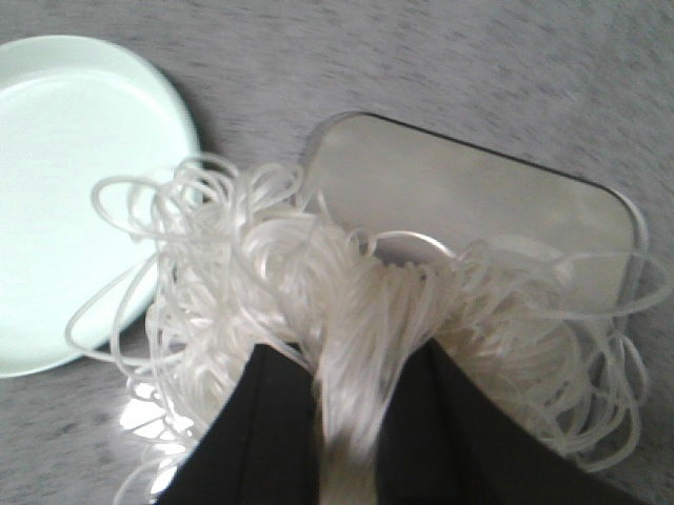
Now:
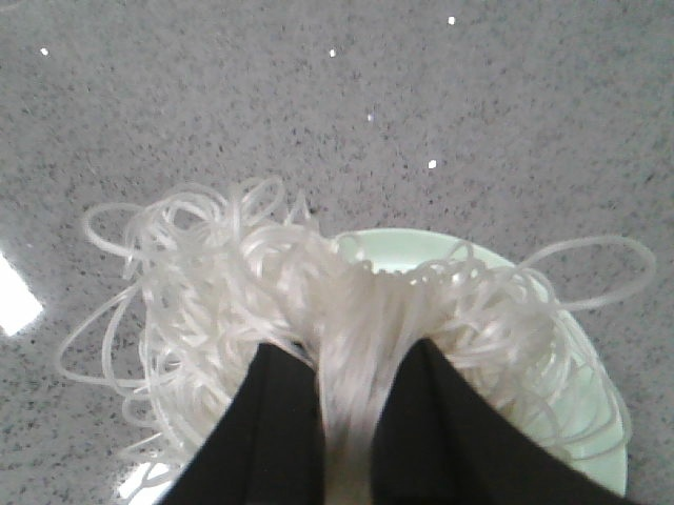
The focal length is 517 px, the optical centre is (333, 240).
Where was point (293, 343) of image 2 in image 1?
moved
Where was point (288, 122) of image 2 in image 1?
out of view
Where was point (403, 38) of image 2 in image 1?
out of view
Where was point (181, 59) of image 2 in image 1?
out of view
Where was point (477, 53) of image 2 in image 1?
out of view
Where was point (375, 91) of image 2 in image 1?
out of view
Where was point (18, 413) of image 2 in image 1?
out of view
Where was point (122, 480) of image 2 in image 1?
out of view
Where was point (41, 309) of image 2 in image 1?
out of view
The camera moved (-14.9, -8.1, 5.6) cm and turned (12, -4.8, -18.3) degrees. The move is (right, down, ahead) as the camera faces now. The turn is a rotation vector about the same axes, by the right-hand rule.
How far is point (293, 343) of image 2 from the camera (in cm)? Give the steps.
Match in image 1: it moved, so can't triangulate
Estimated depth ~ 11.8 cm
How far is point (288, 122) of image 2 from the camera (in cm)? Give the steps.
Match in image 1: out of view, so can't triangulate
Estimated depth ~ 34.6 cm
